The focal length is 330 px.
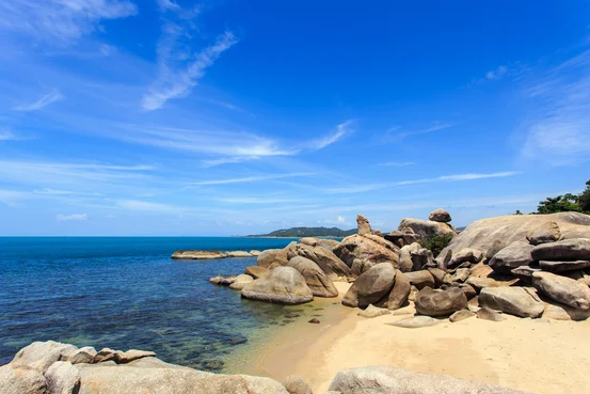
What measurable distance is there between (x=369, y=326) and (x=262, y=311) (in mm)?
8201

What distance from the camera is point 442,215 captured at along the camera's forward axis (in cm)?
5067

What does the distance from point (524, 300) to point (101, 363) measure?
17.9 metres

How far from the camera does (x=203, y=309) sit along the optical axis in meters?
23.7

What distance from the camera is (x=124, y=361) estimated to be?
36.0 feet

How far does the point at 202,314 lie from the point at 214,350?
7572 mm

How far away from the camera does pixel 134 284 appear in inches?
1395

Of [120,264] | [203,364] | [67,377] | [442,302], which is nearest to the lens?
[67,377]

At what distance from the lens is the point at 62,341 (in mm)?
16497

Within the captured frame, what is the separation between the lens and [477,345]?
12.6 metres

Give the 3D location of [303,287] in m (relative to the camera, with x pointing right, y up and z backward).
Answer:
(0.67, -7.09, -25.39)

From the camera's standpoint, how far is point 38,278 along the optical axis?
39423 millimetres

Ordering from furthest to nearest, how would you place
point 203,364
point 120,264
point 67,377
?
1. point 120,264
2. point 203,364
3. point 67,377

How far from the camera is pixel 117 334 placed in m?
17.5

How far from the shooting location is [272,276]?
88.6ft

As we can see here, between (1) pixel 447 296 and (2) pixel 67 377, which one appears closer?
(2) pixel 67 377

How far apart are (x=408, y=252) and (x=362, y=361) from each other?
19.4 metres

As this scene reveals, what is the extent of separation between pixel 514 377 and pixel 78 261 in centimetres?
7434

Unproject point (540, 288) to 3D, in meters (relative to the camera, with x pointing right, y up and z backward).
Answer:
(12.46, -4.68, -16.45)

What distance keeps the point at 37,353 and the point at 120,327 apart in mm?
9342

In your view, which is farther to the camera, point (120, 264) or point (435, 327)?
point (120, 264)

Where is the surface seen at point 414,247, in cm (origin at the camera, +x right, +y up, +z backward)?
(1132, -480, -3089)

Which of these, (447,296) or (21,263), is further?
(21,263)
